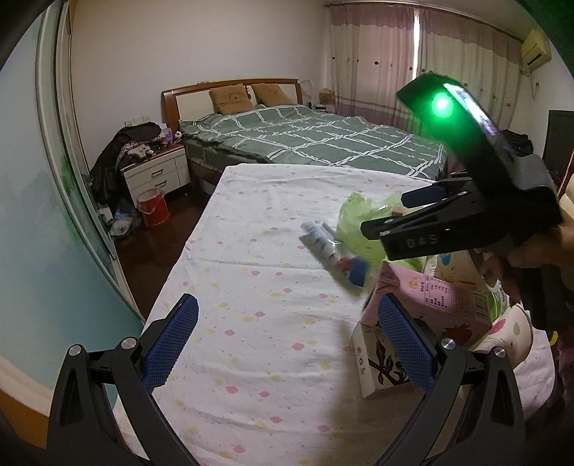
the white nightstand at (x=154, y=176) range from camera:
61.1 inches
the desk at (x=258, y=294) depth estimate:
9.7 inches
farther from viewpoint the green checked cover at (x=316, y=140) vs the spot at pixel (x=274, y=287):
The green checked cover at (x=316, y=140)
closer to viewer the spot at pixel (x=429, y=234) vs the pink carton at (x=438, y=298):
The spot at pixel (x=429, y=234)
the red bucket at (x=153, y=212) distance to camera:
58.0 inches
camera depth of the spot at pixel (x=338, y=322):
8.6 inches
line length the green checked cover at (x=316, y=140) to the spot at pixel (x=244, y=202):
46.9 inches
